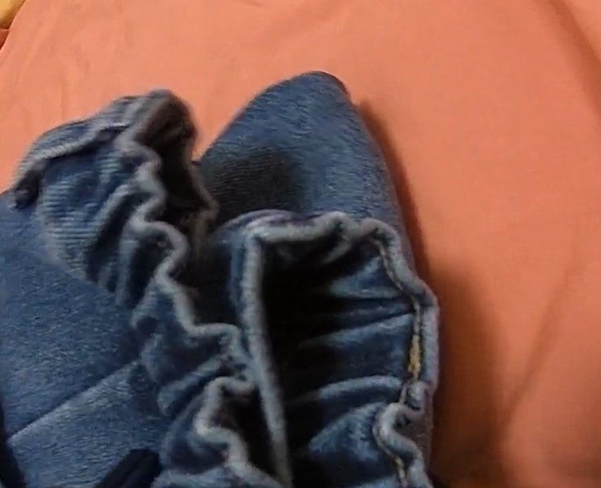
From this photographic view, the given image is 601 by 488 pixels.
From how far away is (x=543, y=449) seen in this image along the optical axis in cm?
12.7

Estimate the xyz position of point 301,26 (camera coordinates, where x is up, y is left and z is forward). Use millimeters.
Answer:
(96, -1, 249)

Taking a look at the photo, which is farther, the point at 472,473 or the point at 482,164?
the point at 482,164

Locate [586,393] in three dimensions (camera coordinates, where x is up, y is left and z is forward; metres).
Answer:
(-0.034, -0.069, 0.126)

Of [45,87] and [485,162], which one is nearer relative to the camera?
[485,162]

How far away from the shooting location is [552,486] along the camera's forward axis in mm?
122

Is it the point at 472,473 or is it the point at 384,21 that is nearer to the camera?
the point at 472,473

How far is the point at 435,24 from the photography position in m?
0.205

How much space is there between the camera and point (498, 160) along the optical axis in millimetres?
171

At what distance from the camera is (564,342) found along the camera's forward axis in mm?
135

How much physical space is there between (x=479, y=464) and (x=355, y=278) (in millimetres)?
59

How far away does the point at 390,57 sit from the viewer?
0.703 ft

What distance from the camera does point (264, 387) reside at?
0.110 m

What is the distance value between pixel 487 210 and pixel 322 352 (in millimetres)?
75

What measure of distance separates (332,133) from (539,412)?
0.310ft

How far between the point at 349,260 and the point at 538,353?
56 millimetres

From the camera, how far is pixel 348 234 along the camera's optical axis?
12.3 centimetres

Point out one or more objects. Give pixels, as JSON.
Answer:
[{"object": "pants", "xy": [93, 365]}]
